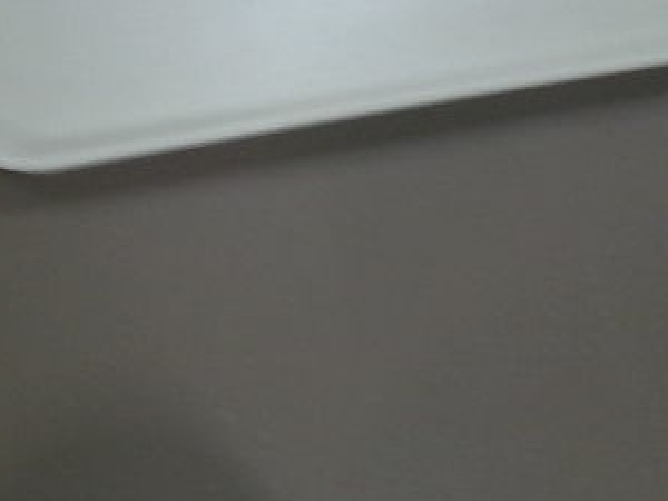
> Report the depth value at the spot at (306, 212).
30.7 cm or so.
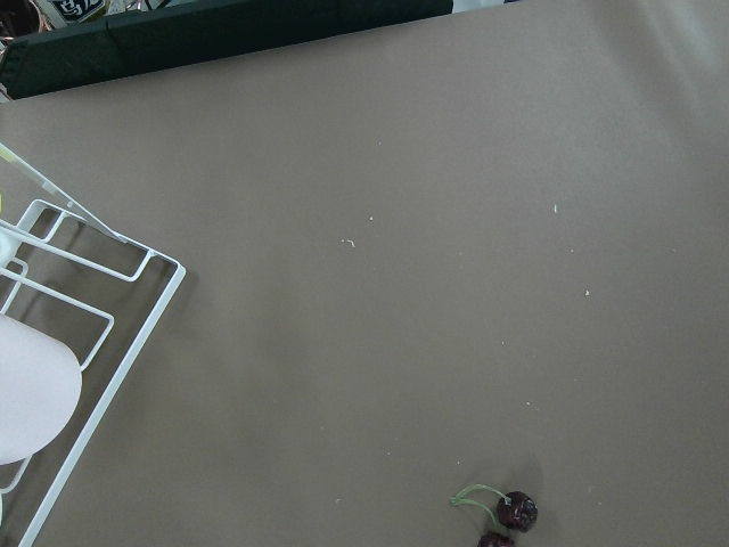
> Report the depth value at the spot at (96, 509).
35.7 cm or so.
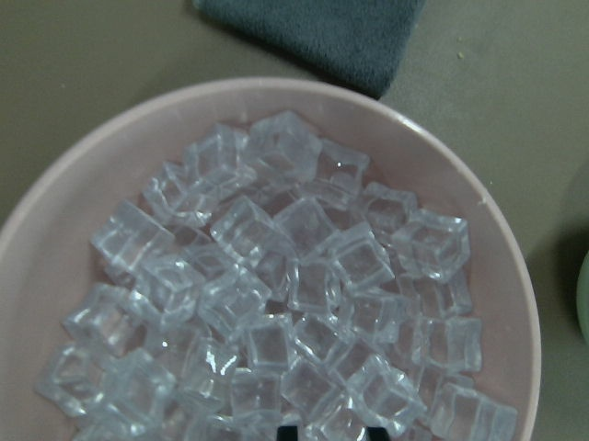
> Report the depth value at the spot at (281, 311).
19.8 cm or so.
